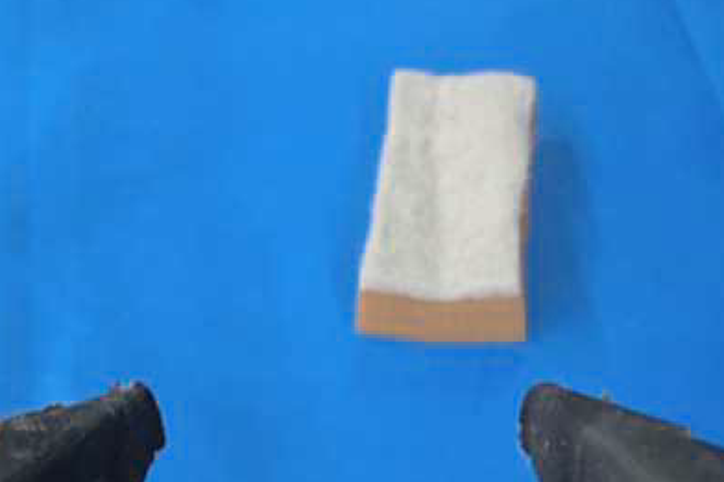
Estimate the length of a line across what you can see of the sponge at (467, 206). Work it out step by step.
Physical span ≈ 5.3 cm
Edges: (374, 202), (527, 210)
Apparent span = √((527 − 374)² + (210 − 202)²) = 153 px
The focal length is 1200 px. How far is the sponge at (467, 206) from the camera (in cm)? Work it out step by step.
Depth = focal length × physical span / apparent span = 1200 × 5.3 / 153 = 41.6 cm
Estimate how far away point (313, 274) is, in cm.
43.9
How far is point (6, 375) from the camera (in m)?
0.42
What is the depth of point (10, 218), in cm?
46.5
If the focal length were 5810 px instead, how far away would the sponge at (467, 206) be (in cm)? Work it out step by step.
Depth = focal length × physical span / apparent span = 5810 × 5.3 / 153 = 201.3 cm
